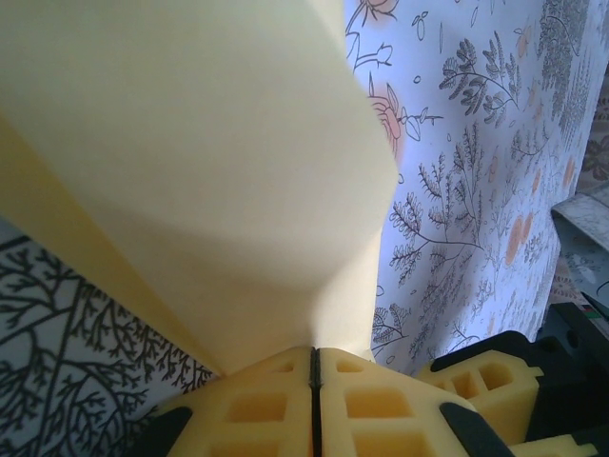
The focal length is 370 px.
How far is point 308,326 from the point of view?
0.091m

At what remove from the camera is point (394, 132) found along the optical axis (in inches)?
4.26

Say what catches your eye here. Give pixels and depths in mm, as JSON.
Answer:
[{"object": "paper", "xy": [190, 143], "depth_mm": 57}]

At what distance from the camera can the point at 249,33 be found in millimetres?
61

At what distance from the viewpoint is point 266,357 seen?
0.274ft

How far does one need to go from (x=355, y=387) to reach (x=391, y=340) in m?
0.074

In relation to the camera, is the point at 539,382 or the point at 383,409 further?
the point at 539,382

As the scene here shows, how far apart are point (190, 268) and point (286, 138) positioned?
0.030 metres

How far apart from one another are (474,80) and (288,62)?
10.9 centimetres

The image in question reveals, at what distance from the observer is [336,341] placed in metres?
0.103

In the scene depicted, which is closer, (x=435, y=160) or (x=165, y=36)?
(x=165, y=36)

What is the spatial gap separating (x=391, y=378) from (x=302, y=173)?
0.145ft

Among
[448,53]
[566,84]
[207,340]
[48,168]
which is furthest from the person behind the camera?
[566,84]

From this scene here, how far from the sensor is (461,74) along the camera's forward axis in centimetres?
13.5

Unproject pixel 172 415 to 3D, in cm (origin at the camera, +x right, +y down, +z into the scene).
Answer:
(-2.2, 3.1, 6.1)

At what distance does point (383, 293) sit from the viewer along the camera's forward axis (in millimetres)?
126

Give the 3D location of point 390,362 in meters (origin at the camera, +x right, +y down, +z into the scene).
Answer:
(0.032, 0.052, 0.143)

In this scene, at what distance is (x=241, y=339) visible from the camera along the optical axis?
0.076 meters
